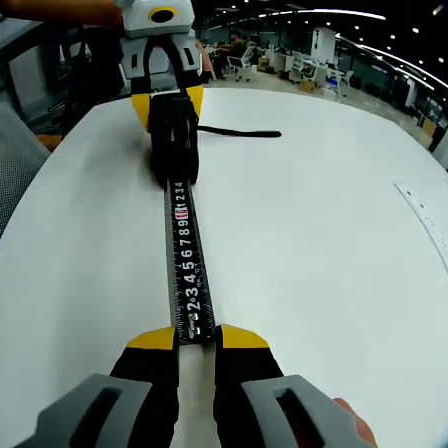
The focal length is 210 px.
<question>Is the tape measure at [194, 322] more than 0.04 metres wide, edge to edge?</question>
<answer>No.</answer>
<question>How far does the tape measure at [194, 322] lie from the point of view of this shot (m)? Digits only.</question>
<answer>0.119</answer>
